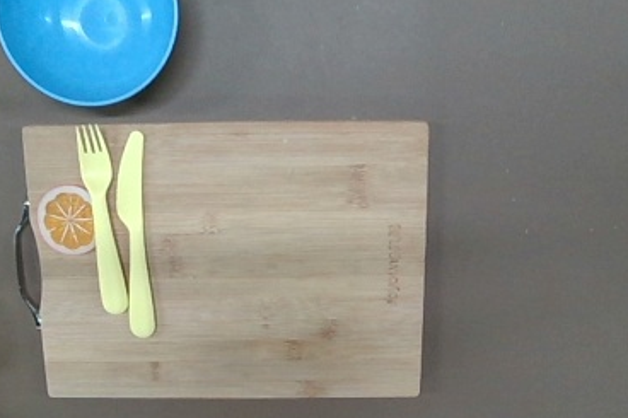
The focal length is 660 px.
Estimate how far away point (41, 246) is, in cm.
55.4
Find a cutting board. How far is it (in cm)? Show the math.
Position in the image: (287, 226)
Endpoints: (40, 259), (424, 259)
Apparent size = 424 - 40 = 384 px
True size ~ 32.3 cm
Distance from the camera = focal length * true size / apparent size = 660 * 32.3 / 384 = 55.5 cm
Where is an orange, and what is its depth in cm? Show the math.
Position in the image: (67, 232)
Endpoints: (65, 186), (65, 253)
Apparent size = 253 - 186 = 67 px
True size ~ 5.6 cm
Distance from the camera = focal length * true size / apparent size = 660 * 5.6 / 67 = 55.2 cm
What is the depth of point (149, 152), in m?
0.538
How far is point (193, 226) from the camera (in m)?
0.551
